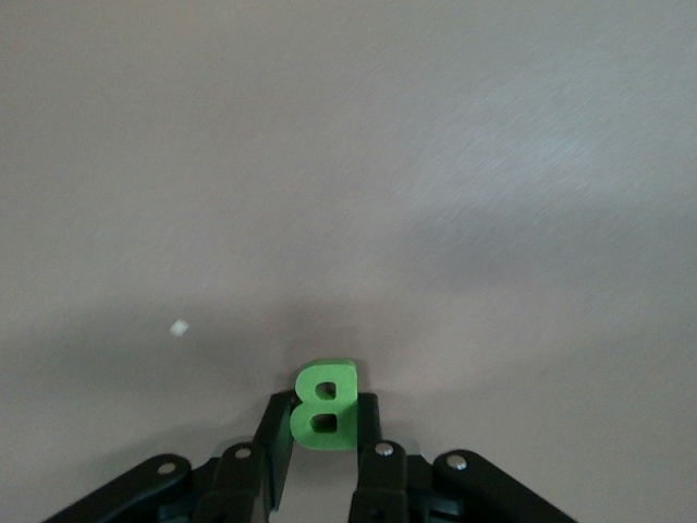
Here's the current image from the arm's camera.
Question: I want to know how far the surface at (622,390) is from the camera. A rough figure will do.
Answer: 16 cm

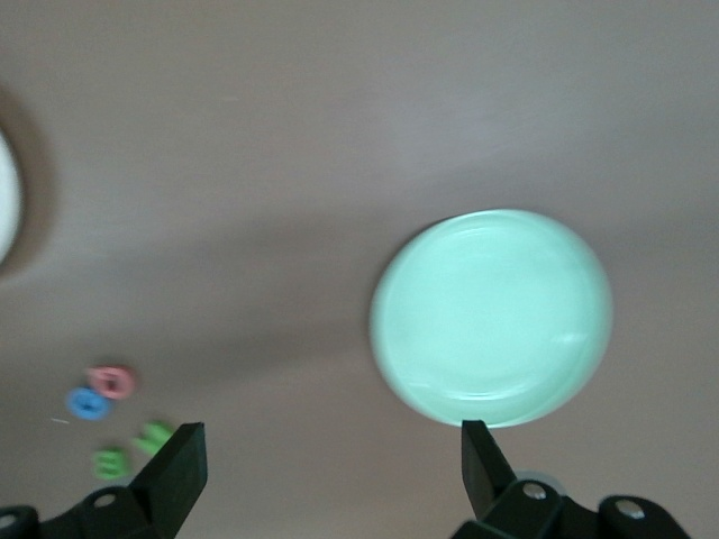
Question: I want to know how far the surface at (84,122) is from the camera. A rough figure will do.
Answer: 37 cm

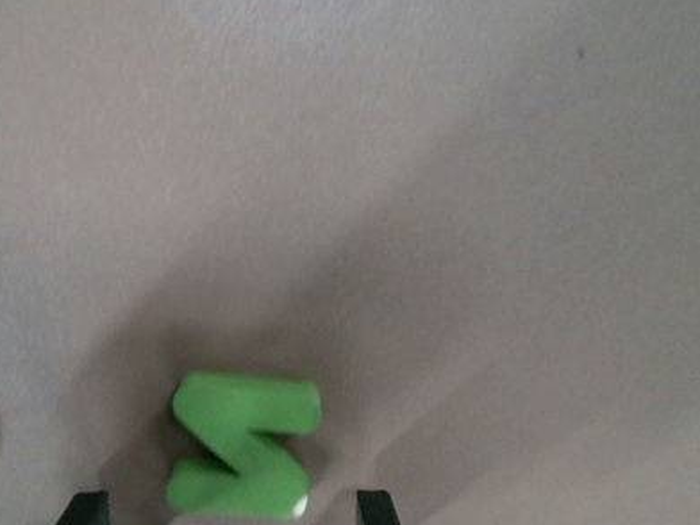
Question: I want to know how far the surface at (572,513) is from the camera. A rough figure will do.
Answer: 17 cm

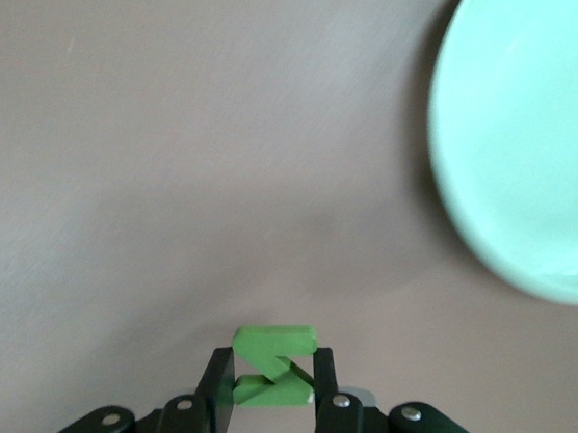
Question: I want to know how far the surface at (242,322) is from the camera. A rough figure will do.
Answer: 22 cm

